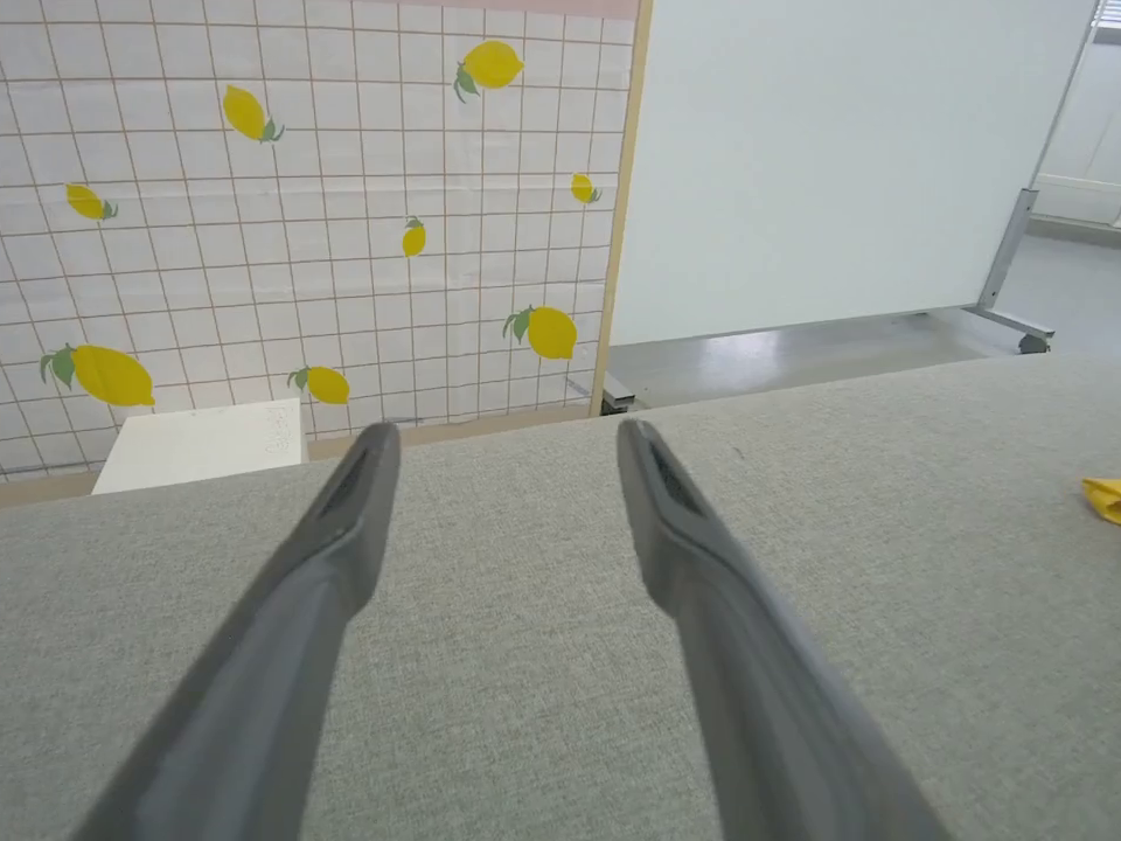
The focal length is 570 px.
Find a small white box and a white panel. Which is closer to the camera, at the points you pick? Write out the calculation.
Small white box: pixel (200, 443), depth ≈ 70.9 cm
White panel: pixel (848, 165), depth ≈ 110.7 cm
Comparison: 70.9 < 110.7
Closer to the camera: small white box
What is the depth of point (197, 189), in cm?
64.5
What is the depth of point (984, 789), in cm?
15.7
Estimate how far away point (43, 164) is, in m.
0.59
